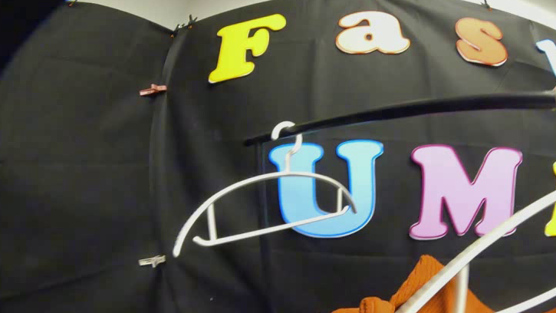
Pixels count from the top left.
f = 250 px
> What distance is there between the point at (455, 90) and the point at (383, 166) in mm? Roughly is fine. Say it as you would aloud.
Three hundred seventy-two millimetres
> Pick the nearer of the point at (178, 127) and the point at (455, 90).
The point at (455, 90)
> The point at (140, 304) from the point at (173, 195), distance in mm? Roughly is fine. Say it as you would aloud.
Four hundred eighty millimetres
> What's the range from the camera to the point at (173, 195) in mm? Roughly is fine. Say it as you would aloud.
Eight hundred thirty-five millimetres
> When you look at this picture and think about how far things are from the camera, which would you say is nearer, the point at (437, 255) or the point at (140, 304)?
The point at (437, 255)
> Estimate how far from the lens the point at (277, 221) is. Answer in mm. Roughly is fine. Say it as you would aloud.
Seven hundred fourteen millimetres
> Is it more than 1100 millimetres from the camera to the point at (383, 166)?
No
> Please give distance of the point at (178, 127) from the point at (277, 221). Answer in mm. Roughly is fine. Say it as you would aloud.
Five hundred thirty-seven millimetres
